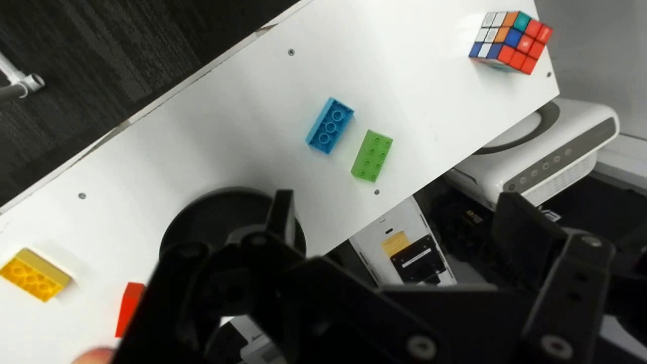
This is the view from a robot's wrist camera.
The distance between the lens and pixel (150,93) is 122.4 cm.
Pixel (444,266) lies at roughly 117.3 cm from the camera.
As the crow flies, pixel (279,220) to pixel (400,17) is 40.6 cm.
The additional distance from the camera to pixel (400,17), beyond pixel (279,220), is 32.6 cm.
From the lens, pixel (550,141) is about 88.4 cm away.
